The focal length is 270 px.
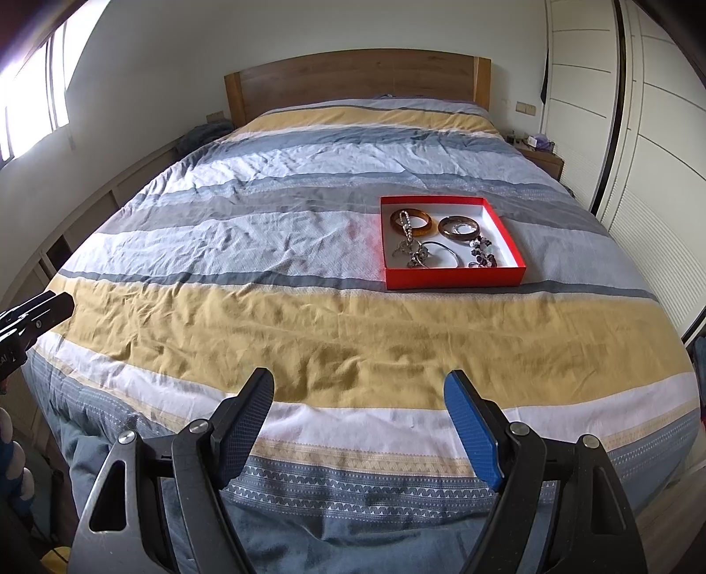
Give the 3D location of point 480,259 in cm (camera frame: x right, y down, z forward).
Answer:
(18.5, -6.4, 38.4)

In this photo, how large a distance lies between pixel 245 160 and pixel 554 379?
3.652ft

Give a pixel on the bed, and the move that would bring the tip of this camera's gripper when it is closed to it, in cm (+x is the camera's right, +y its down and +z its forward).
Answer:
(309, 336), offset (-6.0, 0.5, 18.9)

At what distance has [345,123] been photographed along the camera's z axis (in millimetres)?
1201

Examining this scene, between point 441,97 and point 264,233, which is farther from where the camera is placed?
point 441,97

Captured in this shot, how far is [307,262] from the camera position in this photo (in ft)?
1.37

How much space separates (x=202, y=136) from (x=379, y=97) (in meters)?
1.29

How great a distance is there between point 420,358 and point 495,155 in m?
0.95

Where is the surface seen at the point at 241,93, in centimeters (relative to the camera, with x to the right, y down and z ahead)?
(-86.8, -152.0, 142.3)

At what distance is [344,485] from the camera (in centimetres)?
19.8

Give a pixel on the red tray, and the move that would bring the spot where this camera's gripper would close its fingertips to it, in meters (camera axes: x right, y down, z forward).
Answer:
(455, 277), offset (0.126, -0.067, 0.217)

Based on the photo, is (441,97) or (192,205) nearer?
(192,205)

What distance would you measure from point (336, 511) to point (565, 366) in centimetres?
30.0

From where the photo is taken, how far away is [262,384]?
100 mm

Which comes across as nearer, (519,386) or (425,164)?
(519,386)

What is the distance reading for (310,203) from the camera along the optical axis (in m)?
0.55

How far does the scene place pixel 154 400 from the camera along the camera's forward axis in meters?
0.25

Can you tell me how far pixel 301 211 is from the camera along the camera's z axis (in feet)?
1.72

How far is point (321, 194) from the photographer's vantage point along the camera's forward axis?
1.932 ft
